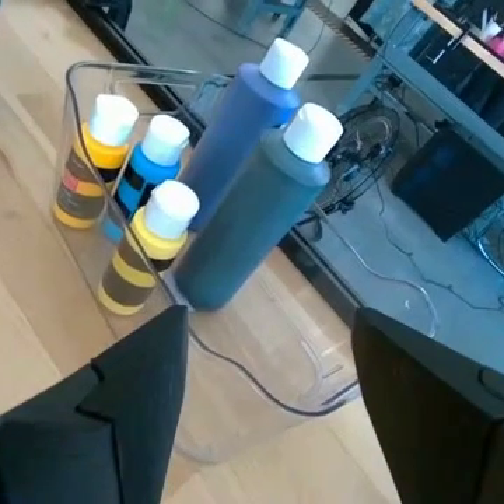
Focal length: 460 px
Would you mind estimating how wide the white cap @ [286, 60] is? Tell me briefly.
That'd be about 27mm.
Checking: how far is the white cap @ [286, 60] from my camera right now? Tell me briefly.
Roughly 303mm.
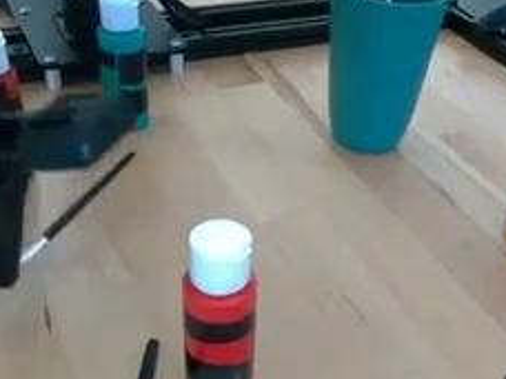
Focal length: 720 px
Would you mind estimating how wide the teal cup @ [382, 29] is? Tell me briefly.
That'd be about 72mm.
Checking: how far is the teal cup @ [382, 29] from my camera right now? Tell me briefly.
Roughly 489mm.
